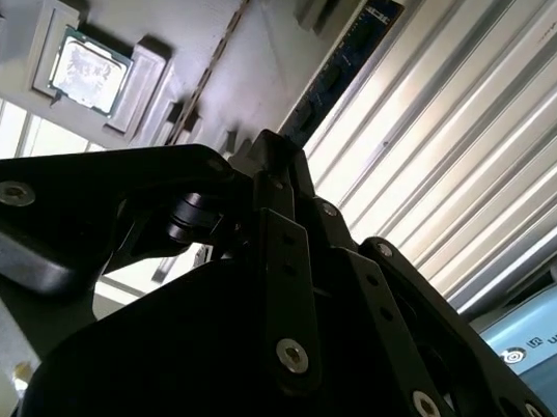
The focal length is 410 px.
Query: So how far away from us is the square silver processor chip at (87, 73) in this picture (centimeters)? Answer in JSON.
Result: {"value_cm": 21.5}
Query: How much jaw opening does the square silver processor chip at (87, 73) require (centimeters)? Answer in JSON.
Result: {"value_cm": 3.5}
